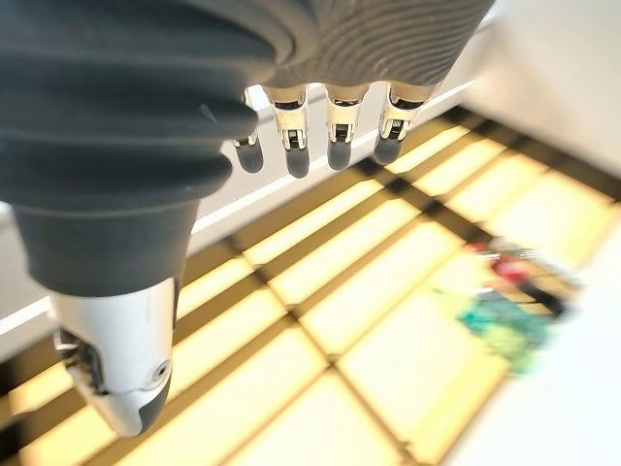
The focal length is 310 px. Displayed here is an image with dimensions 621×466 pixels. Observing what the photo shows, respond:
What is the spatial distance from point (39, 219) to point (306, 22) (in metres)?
0.065

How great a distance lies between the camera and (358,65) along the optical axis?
0.086 meters

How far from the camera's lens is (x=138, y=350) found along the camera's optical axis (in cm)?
7.0

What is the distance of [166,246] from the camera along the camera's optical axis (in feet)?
0.212

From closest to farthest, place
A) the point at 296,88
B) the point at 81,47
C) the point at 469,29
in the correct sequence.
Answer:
the point at 81,47, the point at 469,29, the point at 296,88

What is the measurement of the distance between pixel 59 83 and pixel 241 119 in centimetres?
3.0

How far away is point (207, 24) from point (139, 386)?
0.077m

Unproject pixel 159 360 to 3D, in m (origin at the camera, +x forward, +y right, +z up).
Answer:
(0.076, -0.034, -0.028)

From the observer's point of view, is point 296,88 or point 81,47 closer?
point 81,47

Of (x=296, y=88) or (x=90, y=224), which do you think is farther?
(x=296, y=88)

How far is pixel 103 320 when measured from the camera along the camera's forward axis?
0.064 m

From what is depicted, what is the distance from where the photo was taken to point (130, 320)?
0.216ft

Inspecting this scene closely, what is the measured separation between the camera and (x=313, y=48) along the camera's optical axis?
7.6 cm

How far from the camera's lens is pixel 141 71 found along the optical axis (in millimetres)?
48

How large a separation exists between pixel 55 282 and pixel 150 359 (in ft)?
0.088

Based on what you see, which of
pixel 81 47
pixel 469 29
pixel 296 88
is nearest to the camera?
pixel 81 47

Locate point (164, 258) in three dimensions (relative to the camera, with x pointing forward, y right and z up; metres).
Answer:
(0.065, -0.028, -0.002)

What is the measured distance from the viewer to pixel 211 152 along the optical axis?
0.206ft

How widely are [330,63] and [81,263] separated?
7.8 cm

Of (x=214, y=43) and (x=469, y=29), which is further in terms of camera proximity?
(x=469, y=29)

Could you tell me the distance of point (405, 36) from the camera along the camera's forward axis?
0.256ft

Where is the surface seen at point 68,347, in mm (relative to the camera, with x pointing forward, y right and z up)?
(69, -52, -23)

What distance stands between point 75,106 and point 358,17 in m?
0.063
